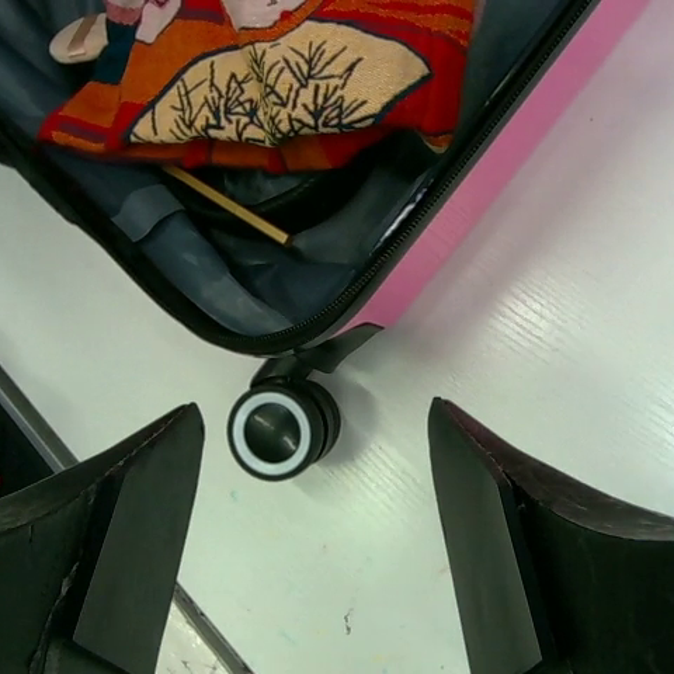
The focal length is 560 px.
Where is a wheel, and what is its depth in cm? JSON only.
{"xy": [282, 421], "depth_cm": 31.0}
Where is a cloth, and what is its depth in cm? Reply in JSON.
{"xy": [270, 84], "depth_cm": 25.4}
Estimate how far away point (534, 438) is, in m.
0.31
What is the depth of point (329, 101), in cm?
24.5
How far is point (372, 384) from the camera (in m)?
0.34
